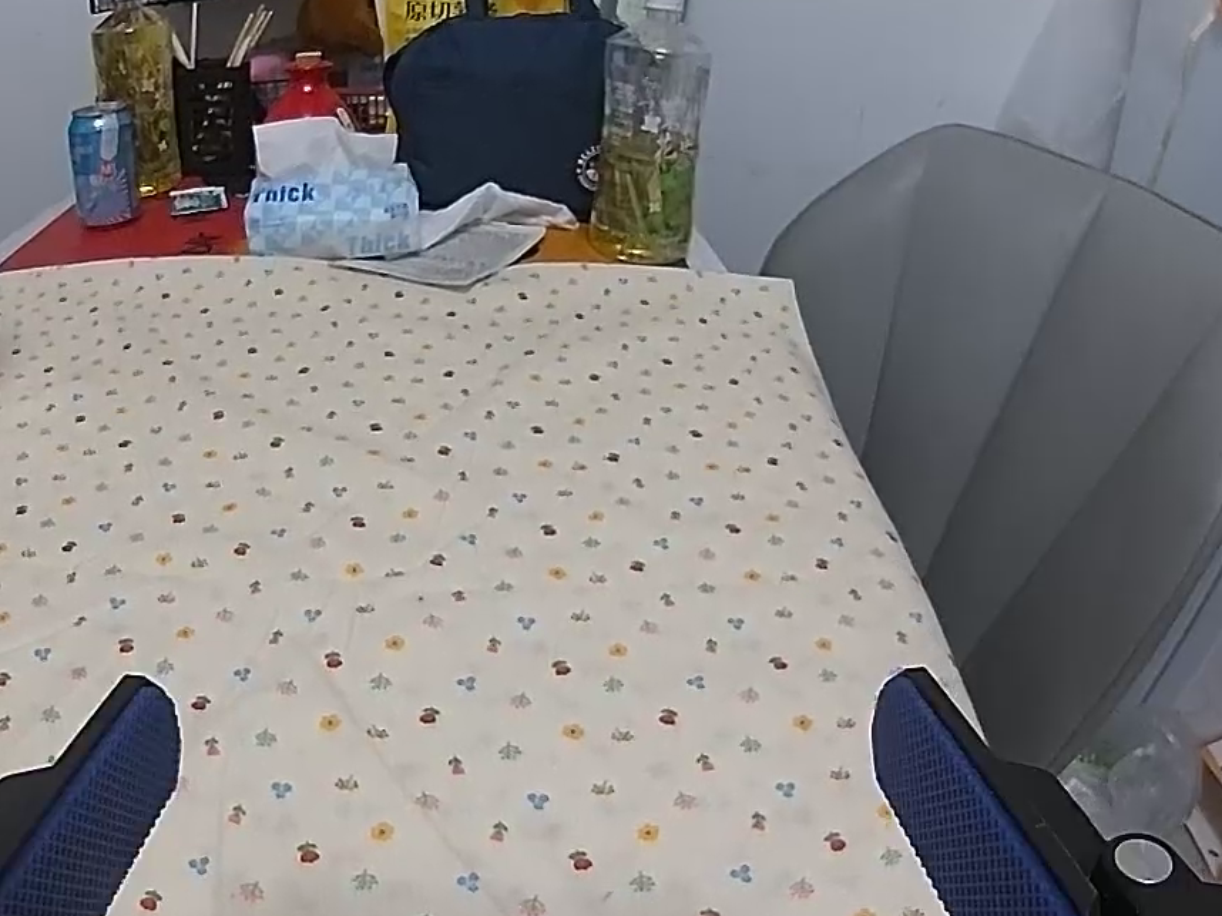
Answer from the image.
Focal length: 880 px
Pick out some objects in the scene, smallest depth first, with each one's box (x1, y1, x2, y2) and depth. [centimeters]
- tissue pack: [245, 165, 419, 259]; 66.4 cm
- blue beverage can: [67, 103, 137, 227]; 71.6 cm
- black pen holder: [172, 60, 256, 194]; 88.5 cm
- black wire basket: [254, 76, 392, 134]; 91.9 cm

